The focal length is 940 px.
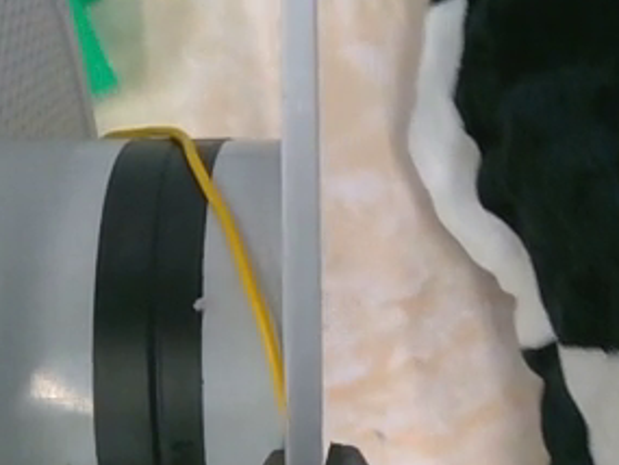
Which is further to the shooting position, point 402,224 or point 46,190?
point 402,224

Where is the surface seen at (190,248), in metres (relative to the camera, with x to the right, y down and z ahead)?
(-0.019, 0.003, 0.153)

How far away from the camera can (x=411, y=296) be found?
1.331 feet

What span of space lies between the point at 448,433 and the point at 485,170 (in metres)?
0.126

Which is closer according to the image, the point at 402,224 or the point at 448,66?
the point at 448,66

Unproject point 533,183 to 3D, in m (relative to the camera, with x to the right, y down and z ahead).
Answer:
(0.067, -0.014, 0.280)

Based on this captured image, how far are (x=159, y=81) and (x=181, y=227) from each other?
0.297 meters

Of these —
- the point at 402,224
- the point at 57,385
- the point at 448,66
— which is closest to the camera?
the point at 57,385

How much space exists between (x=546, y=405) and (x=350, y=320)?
0.304 feet

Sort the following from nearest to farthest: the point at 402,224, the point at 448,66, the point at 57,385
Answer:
the point at 57,385, the point at 448,66, the point at 402,224

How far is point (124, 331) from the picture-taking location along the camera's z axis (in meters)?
0.147

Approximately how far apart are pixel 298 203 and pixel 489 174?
22.4 cm

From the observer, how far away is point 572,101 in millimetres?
273

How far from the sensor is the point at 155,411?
0.147 m

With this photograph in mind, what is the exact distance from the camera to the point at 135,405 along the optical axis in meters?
0.147

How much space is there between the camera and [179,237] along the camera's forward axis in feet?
0.506

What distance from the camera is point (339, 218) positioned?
0.417 meters

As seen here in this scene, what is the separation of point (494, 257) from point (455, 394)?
2.89 inches

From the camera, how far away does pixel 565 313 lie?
29.4cm

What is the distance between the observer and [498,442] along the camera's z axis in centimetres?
38.9

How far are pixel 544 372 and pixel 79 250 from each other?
0.246 m

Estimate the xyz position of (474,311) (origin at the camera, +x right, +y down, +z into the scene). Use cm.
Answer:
(7.1, 3.5, 40.0)
